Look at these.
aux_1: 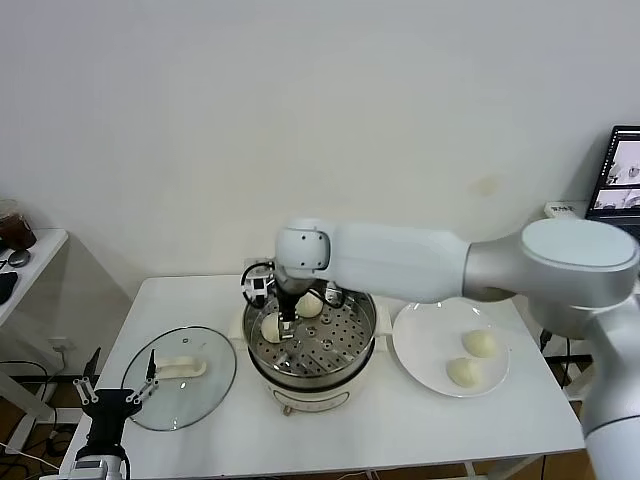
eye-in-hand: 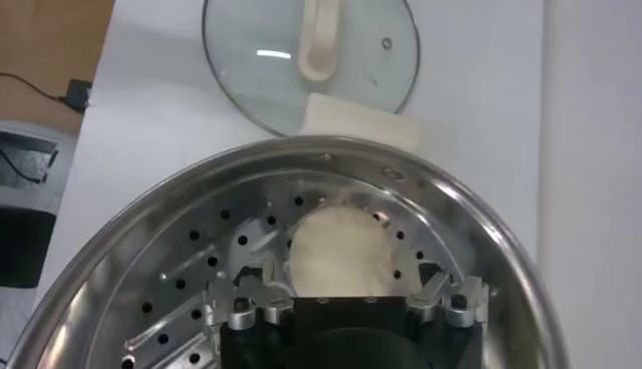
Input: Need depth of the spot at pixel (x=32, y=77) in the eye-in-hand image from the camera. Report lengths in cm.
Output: Approximately 98.4 cm
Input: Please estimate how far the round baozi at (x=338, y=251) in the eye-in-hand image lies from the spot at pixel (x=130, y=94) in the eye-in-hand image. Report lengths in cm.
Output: Approximately 31.3 cm
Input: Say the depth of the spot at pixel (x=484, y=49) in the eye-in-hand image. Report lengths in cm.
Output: Approximately 48.0 cm
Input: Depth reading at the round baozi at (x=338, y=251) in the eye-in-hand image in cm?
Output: Approximately 23.7 cm
